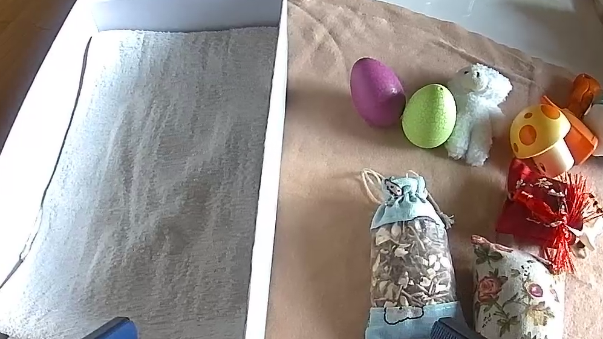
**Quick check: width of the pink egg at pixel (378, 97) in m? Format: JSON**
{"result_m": 0.050}

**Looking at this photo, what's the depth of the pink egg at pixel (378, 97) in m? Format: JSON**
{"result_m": 0.396}

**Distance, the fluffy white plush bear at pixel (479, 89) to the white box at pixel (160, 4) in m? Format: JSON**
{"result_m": 0.321}

